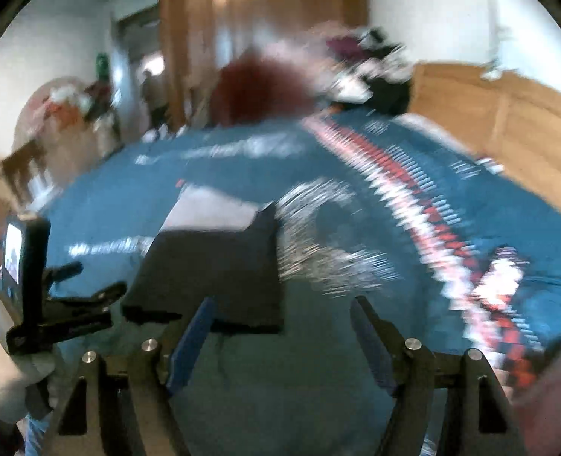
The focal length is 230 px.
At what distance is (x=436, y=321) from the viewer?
9.01 inches

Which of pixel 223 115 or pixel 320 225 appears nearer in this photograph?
pixel 320 225

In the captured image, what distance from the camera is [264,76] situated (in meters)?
1.289

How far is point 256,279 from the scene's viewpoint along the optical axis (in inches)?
12.44

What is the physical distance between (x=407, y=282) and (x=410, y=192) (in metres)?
0.280

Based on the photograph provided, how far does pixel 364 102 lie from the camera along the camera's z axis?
1.175m

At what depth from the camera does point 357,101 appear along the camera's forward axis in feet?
3.911

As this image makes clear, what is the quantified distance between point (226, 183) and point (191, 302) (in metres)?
0.385

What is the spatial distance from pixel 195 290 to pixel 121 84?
2497mm

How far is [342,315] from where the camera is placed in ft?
0.897

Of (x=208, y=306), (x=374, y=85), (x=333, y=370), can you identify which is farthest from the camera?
(x=374, y=85)

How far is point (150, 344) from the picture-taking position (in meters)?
0.069

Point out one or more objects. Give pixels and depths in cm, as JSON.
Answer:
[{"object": "garment", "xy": [216, 273], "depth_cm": 31.6}, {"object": "bedspread", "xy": [359, 364], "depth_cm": 21.9}]

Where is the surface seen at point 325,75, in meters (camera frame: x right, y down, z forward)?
(0.310, -1.081, 1.348)

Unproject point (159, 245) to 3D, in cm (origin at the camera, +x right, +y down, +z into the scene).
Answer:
(-21.3, 2.9, 36.5)

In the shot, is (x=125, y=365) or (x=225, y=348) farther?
(x=225, y=348)

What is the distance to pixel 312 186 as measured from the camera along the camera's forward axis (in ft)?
1.751

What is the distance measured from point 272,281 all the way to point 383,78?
4.665ft
